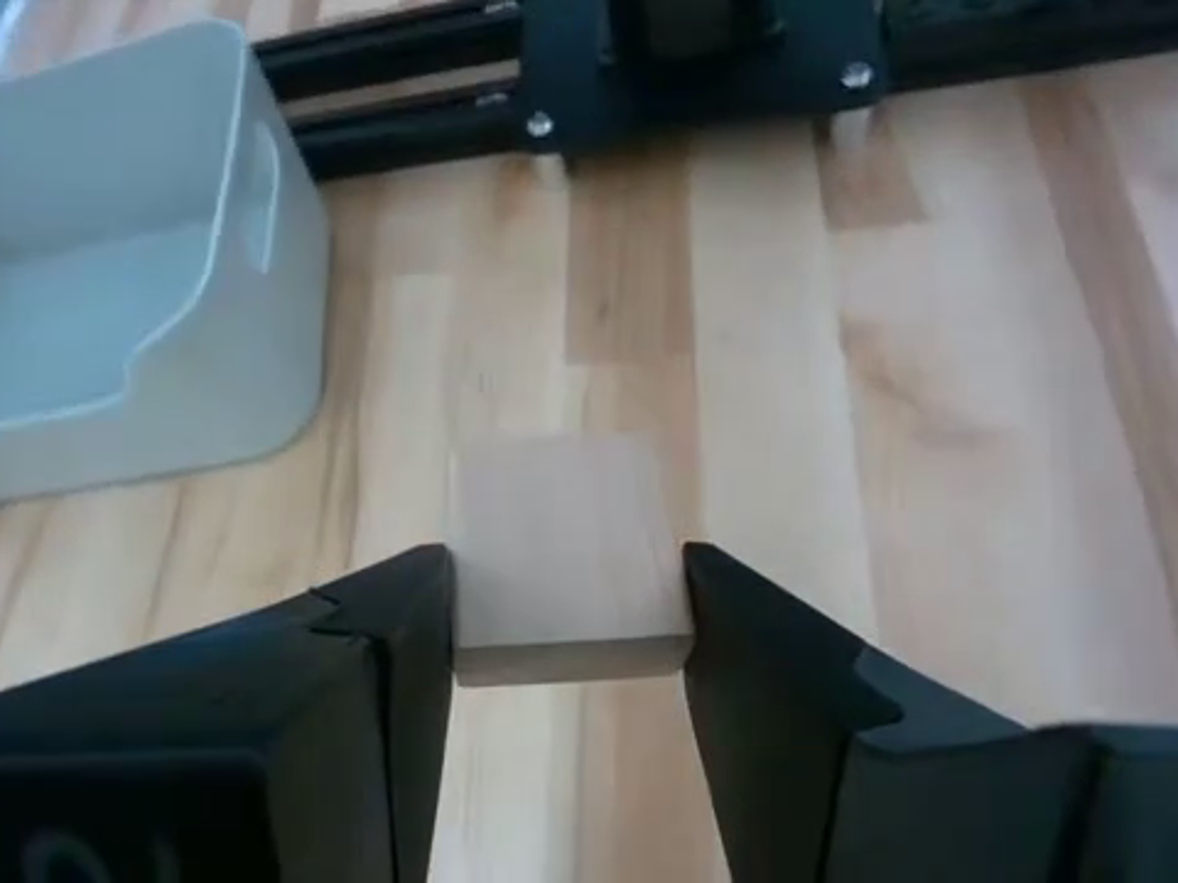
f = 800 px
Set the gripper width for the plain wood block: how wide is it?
1 in
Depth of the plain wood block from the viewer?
4 in
